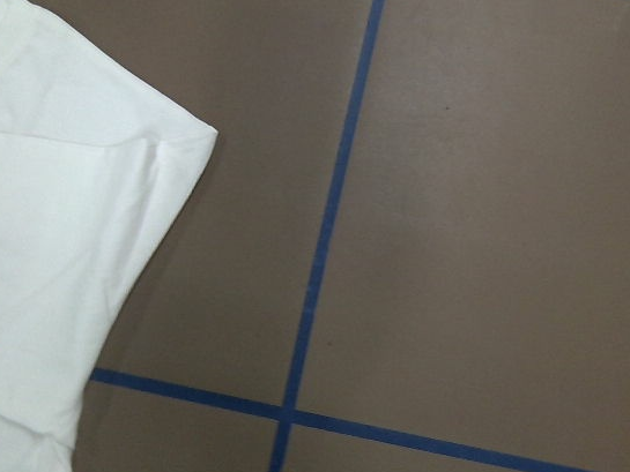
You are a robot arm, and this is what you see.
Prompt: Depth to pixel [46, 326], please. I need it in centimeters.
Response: 40.6 centimeters.

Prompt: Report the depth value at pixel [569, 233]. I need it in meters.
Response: It's roughly 0.418 meters from the lens.

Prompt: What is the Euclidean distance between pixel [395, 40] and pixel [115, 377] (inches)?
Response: Approximately 13.8 inches.

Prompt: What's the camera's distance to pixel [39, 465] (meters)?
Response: The camera is 0.380 meters from pixel [39, 465].

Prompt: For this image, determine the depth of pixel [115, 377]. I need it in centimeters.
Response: About 39.9 centimeters from the camera.

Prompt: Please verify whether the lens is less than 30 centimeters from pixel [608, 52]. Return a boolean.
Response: false

